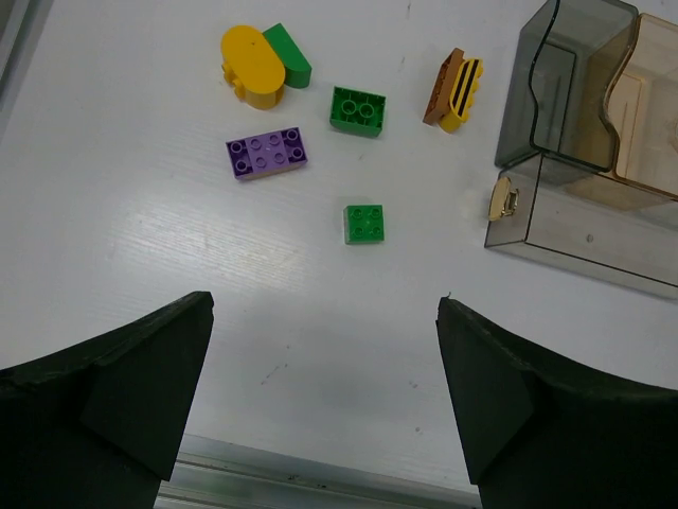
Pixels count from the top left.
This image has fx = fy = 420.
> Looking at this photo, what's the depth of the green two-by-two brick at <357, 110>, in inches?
I'd say 14.4 inches.
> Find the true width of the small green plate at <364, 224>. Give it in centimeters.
3.5 centimeters wide.
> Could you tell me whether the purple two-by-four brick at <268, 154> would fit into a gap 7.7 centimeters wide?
Yep.
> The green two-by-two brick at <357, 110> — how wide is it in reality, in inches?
About 1.9 inches across.
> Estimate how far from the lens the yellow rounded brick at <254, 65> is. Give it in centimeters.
The depth is 34.1 centimeters.
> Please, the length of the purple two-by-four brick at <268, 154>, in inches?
Estimated 2.4 inches.
